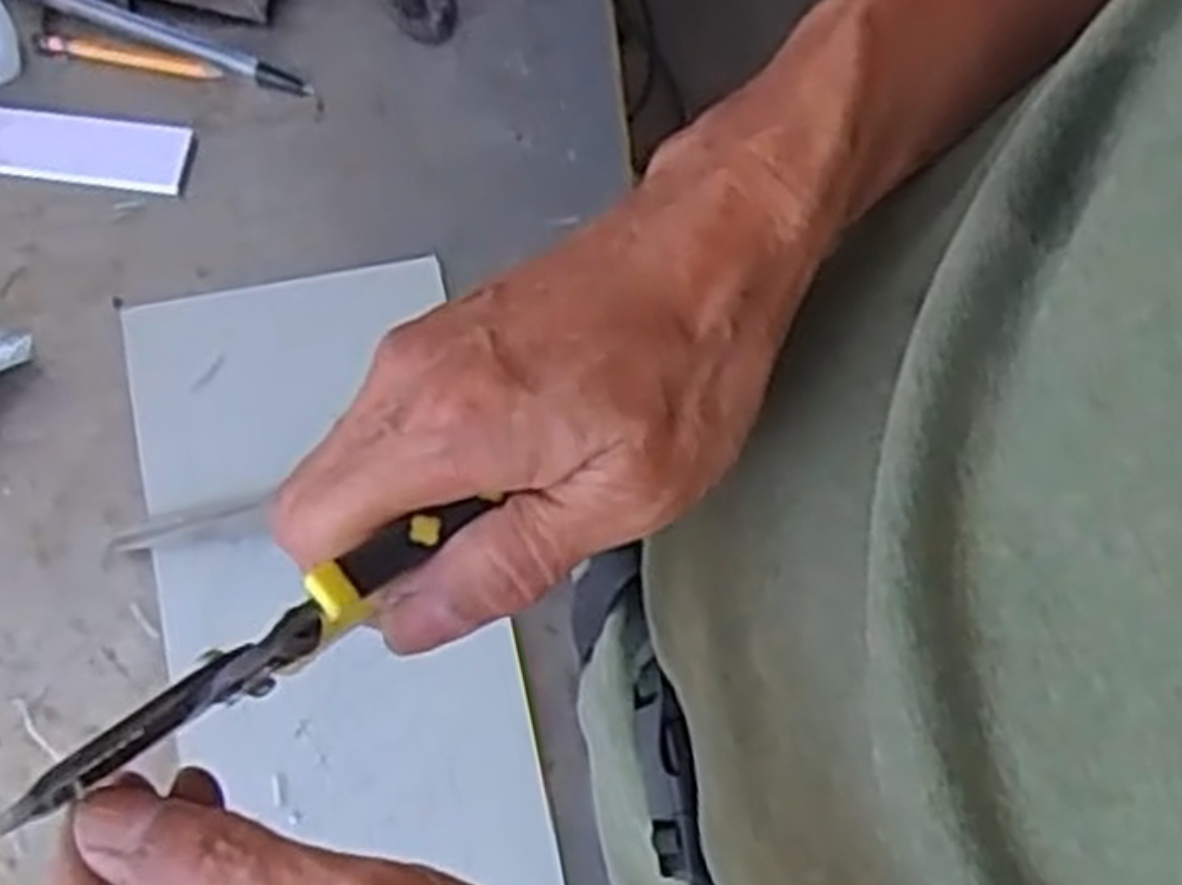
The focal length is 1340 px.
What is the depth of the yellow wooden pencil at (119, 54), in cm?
60.3
